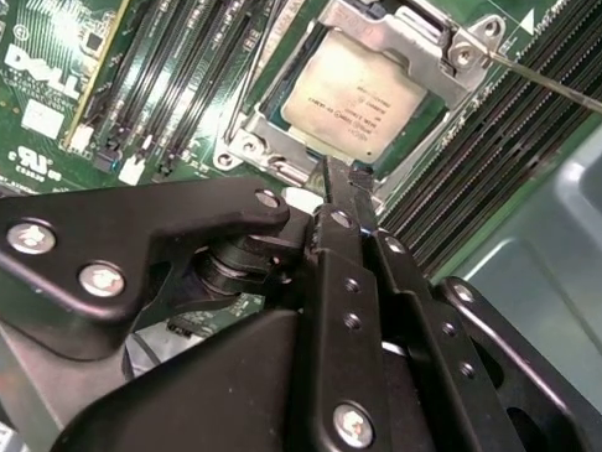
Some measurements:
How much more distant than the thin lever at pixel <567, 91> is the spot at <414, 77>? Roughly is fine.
38 millimetres
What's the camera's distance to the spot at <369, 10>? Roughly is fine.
161 millimetres
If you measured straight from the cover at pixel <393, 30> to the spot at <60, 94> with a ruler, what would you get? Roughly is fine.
122 millimetres
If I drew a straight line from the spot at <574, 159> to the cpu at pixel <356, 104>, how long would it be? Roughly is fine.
96 millimetres
